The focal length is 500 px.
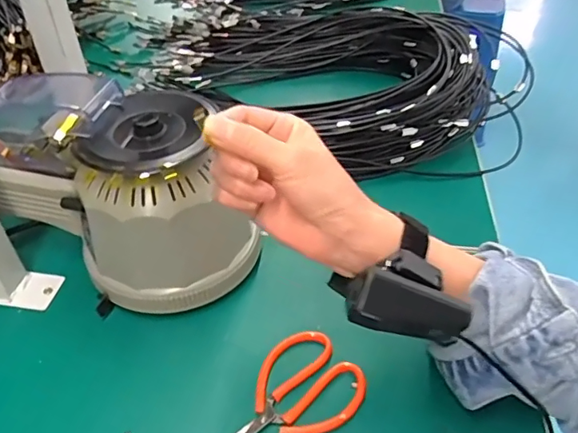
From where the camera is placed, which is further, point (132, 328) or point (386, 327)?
point (132, 328)

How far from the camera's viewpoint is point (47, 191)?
0.42 m

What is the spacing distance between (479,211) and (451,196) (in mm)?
44

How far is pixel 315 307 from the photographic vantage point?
1.392 feet

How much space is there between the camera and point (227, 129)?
11.47 inches

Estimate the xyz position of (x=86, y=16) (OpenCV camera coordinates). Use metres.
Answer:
(-0.370, -0.366, 0.906)

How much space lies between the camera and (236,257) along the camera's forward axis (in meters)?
0.42

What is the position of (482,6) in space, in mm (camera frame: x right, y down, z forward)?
(655, -712, 1711)

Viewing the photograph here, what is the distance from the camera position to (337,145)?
56.8cm

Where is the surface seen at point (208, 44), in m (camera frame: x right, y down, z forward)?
(-0.130, -0.277, 0.801)

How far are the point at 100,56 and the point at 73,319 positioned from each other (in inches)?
21.18

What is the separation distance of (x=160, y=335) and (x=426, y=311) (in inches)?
9.29

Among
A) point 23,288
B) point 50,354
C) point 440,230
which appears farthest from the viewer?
point 440,230

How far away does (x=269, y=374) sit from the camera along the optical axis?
0.39 metres

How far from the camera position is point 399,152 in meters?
0.58

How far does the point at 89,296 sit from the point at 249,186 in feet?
0.75

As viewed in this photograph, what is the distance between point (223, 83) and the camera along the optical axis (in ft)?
2.45

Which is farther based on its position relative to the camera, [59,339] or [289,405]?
[59,339]

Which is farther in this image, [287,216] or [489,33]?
[489,33]

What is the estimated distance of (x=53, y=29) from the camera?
477 millimetres

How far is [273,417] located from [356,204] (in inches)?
6.76

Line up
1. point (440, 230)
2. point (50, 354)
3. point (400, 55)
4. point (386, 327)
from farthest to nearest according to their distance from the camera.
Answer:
point (400, 55), point (440, 230), point (50, 354), point (386, 327)

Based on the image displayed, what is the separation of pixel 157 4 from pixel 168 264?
0.80 metres
